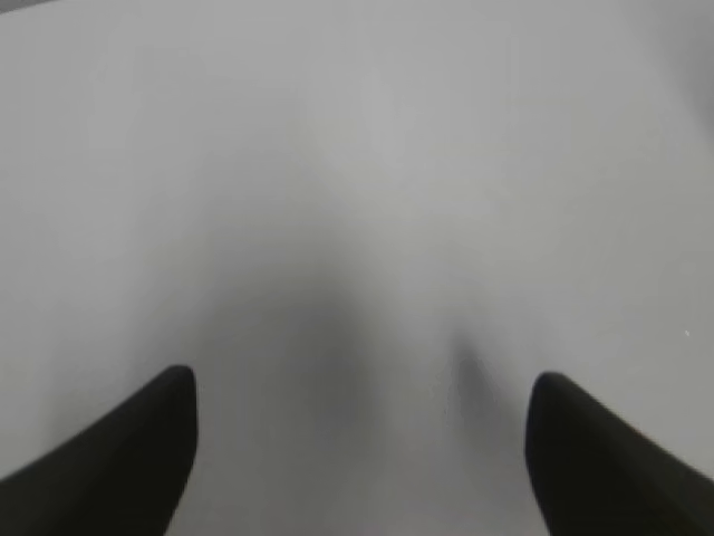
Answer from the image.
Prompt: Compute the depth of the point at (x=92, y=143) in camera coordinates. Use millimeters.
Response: 246 millimeters

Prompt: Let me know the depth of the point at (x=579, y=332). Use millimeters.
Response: 185 millimeters

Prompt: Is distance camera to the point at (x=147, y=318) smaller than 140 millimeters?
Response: no

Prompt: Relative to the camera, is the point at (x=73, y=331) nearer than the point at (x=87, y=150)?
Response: yes

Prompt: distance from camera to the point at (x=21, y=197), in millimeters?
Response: 235 millimeters

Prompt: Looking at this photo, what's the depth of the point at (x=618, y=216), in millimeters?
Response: 204 millimeters

